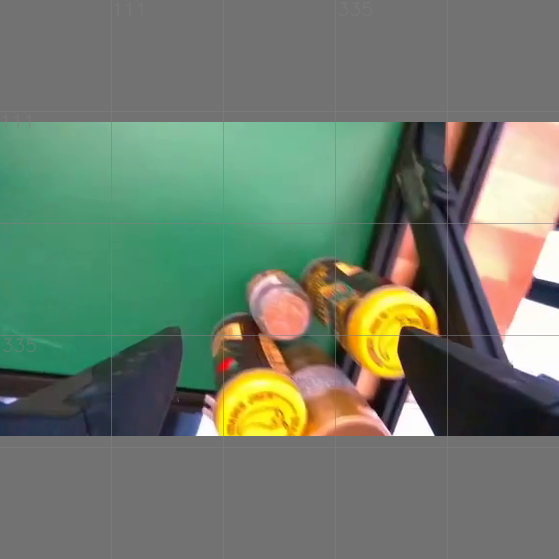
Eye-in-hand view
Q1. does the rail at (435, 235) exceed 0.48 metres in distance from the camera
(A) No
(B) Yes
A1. A

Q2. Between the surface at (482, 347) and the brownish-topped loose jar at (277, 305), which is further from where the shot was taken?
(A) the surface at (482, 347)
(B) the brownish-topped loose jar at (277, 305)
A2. B

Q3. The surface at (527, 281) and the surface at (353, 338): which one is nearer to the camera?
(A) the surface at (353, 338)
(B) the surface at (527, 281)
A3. A

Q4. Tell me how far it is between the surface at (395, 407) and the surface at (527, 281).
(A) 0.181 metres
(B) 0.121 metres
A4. A

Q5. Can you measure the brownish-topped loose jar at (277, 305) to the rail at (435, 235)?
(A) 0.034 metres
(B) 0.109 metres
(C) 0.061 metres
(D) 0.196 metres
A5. B

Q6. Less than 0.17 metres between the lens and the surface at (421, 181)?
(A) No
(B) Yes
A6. A

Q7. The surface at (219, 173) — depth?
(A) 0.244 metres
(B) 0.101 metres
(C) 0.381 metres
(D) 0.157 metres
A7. A

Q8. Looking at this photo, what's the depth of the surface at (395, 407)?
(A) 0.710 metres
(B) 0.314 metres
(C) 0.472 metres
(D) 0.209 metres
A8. B

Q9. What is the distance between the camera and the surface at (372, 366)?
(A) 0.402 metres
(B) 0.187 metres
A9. B

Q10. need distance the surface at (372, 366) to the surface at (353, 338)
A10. 0.020 metres

